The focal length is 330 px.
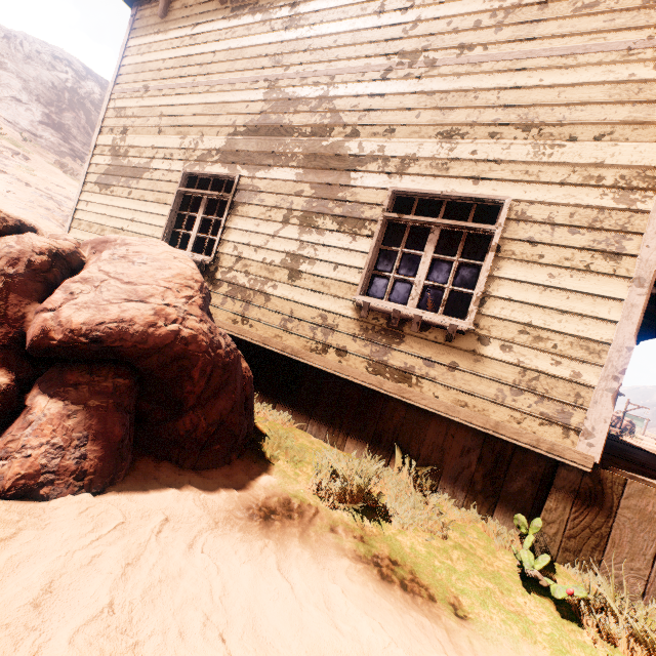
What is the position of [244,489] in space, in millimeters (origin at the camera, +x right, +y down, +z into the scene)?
(-680, 1314, 2670)

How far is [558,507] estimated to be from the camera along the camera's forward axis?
305cm

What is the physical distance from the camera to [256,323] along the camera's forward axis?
4.84 meters

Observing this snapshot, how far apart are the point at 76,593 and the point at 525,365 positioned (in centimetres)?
371

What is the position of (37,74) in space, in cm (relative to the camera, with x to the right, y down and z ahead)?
(-2965, -2589, 3347)

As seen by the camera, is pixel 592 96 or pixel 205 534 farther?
pixel 592 96

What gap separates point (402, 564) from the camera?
2338 mm

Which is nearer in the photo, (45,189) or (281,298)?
(281,298)

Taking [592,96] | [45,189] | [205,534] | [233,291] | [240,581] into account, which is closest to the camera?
[240,581]

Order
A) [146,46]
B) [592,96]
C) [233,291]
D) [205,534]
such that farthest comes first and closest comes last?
[146,46]
[233,291]
[592,96]
[205,534]

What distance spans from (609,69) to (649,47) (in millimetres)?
326

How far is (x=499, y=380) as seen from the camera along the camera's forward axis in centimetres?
339

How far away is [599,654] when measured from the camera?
6.65ft

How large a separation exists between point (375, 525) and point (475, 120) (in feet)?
14.5

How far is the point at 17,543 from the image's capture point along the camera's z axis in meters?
1.60

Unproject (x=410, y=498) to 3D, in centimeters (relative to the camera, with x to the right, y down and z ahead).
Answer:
(80, 165, 316)

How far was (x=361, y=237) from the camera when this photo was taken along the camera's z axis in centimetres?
429

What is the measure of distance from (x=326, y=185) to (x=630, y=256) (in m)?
3.52

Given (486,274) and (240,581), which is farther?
(486,274)

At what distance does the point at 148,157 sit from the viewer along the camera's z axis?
6484 millimetres

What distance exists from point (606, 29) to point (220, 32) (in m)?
6.00

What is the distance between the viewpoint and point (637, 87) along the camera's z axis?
3.22m

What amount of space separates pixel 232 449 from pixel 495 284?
3171mm
